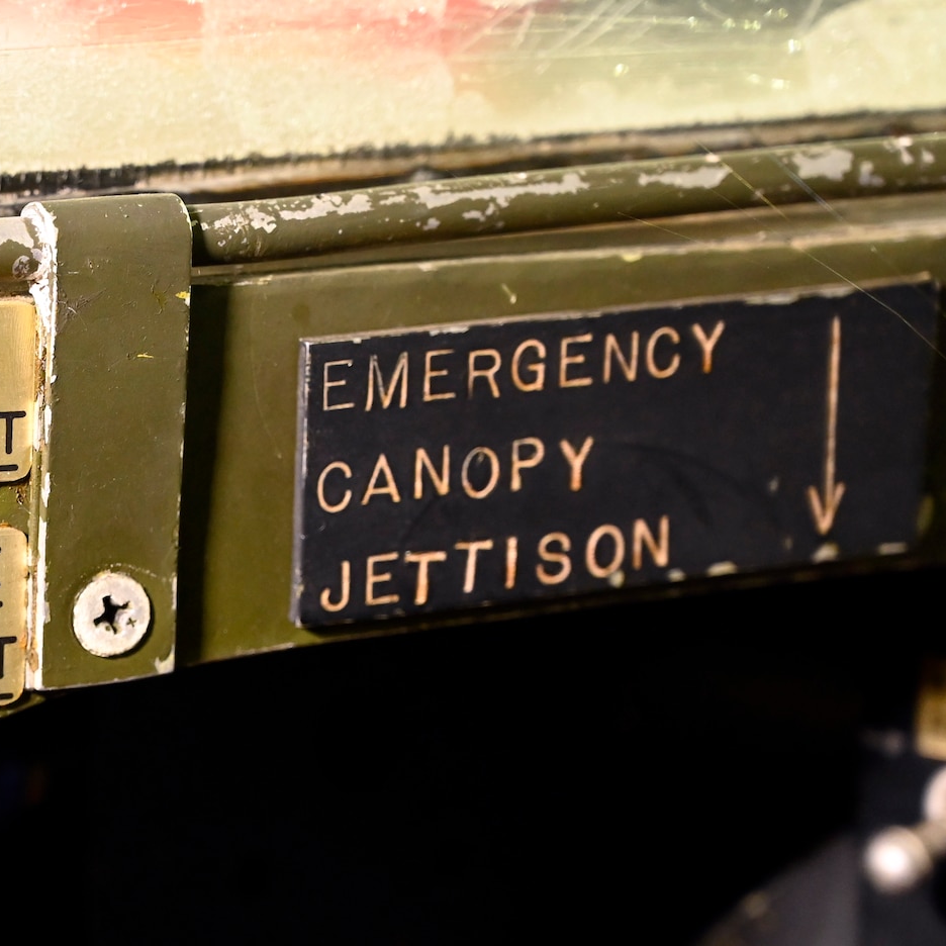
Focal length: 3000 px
### length the metal bracket please
(1) 1.8 cm (2) 4.8 cm (3) 2.9 cm
2

### How long is the black placard at 607,452 in reality?
(1) 12.2 cm (2) 6.8 cm
2

### For my lab report, what is the width of the metal bracket?
1.3 cm

### Can you tell how far the metal bracket is from the camera?
(1) 18.2 cm (2) 29.5 cm
2

### How far would I have to move to get from the metal bracket at 110,430 to the black placard at 607,452 in a straight line?
(1) 1.6 cm (2) 5.7 cm (3) 3.0 cm
2

